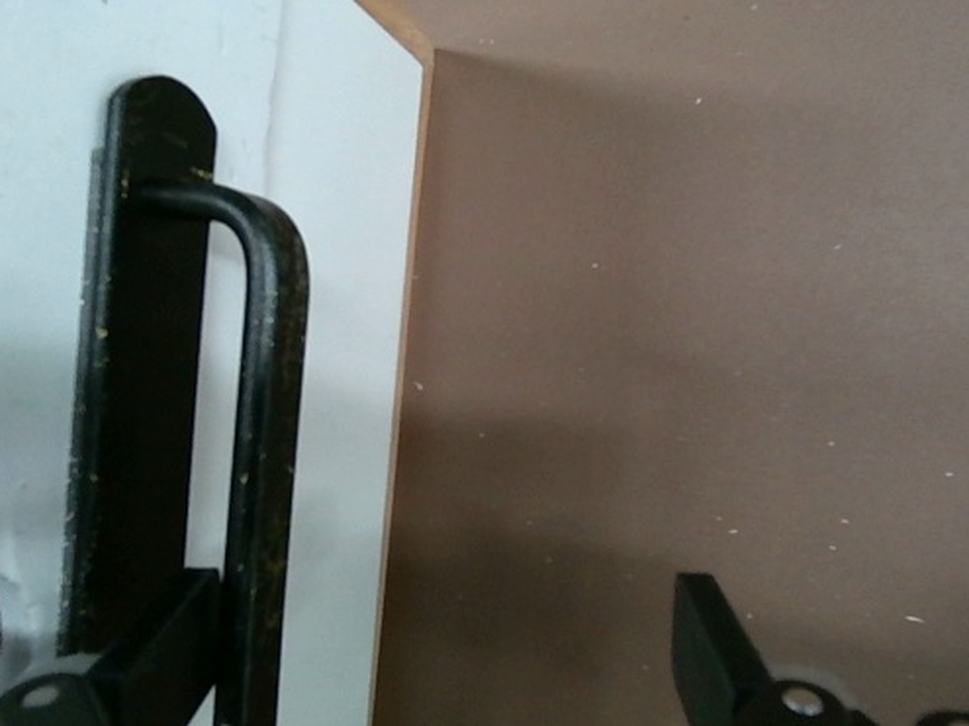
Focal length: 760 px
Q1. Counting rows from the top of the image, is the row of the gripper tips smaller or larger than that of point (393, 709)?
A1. smaller

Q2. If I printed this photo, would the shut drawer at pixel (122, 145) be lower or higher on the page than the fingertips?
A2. higher

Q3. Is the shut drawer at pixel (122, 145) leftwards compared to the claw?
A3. yes

